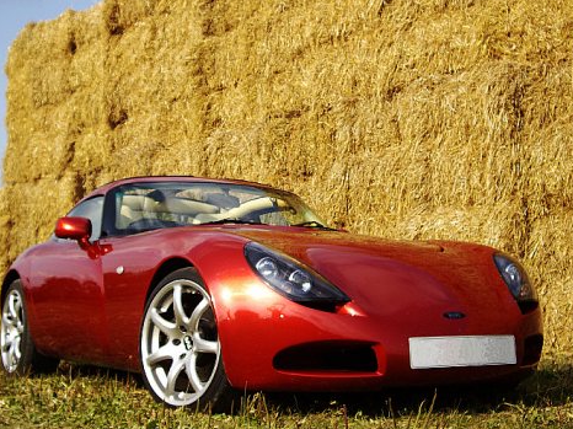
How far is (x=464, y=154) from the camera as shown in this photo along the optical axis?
7.52 m

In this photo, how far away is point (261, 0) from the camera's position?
9.95 metres

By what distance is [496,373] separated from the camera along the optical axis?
4410mm

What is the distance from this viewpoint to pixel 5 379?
6.15 metres

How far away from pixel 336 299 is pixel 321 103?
483cm

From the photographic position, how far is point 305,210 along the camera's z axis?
20.1 feet

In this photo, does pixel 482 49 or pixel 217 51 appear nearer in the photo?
pixel 482 49

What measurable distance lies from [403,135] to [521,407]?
3.93 meters

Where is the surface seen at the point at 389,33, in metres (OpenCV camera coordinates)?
(0.90, -1.59, 8.35)

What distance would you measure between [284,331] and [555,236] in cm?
363

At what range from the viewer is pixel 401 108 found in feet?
26.3

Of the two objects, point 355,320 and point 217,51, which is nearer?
point 355,320

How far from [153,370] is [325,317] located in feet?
3.68

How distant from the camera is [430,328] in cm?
421

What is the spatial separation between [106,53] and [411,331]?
8639 mm

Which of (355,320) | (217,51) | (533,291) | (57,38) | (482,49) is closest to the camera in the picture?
(355,320)

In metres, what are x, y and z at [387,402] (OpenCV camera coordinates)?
(0.49, 0.90, 4.62)

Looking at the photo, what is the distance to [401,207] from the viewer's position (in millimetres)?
7924

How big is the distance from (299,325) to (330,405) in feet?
1.95

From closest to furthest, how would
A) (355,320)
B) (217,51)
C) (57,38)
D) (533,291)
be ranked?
(355,320) → (533,291) → (217,51) → (57,38)

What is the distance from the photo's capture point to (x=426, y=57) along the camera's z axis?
8.01m

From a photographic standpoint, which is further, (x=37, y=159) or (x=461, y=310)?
(x=37, y=159)

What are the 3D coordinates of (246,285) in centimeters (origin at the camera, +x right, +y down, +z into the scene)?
(-17, 31, 421)
